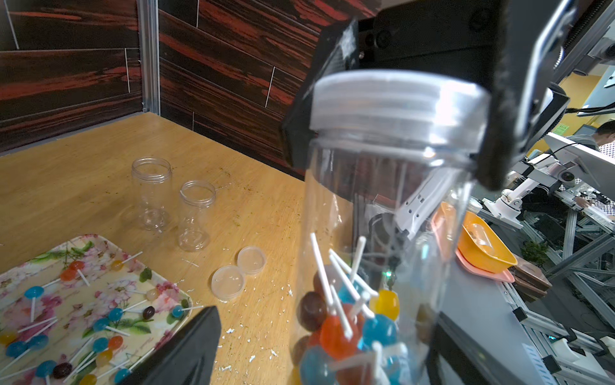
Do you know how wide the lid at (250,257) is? 0.055 m.
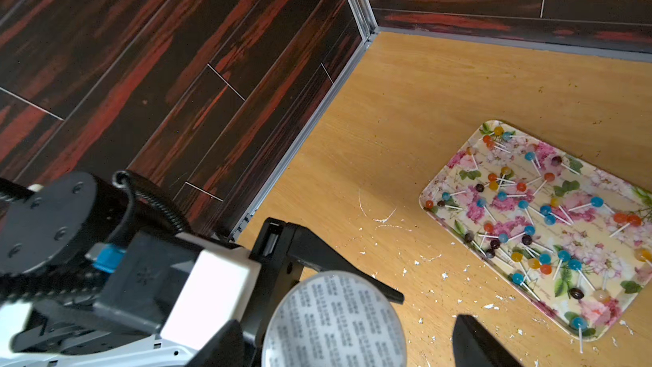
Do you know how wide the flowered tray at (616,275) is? 0.213 m.
